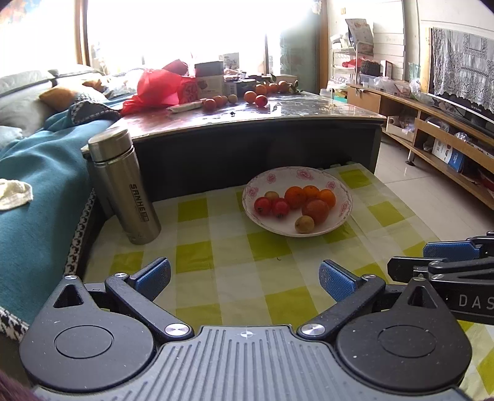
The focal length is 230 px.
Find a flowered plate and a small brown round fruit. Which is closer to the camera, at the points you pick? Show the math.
Flowered plate: at (277, 180), depth ≈ 43.0 cm
Small brown round fruit: at (304, 224), depth ≈ 32.0 cm
Comparison: 32.0 < 43.0
Closer to the camera: small brown round fruit
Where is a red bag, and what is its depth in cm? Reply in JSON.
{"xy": [160, 88], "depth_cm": 55.9}
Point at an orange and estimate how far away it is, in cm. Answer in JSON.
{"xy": [326, 195], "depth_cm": 35.6}
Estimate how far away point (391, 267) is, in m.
0.145
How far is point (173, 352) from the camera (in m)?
0.050
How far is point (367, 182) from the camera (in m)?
0.425
